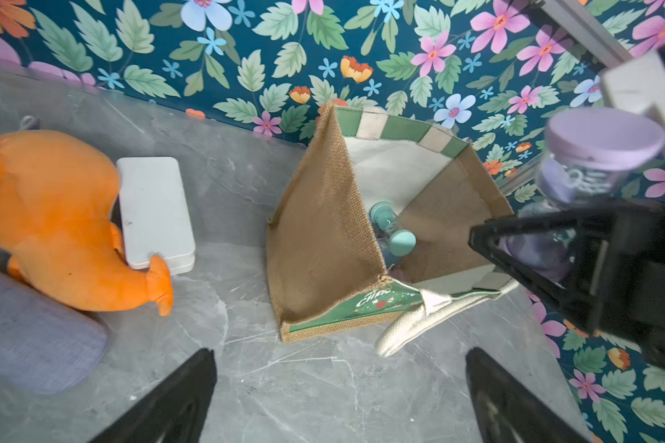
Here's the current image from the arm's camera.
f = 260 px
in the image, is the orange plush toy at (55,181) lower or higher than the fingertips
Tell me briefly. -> In the image, the orange plush toy at (55,181) appears higher than the fingertips.
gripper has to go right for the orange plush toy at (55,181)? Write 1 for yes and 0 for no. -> 0
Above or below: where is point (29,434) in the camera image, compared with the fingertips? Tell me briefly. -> In the camera image, point (29,434) is below the fingertips.
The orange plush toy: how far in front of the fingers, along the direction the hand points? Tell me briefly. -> 172 mm in the pointing direction.
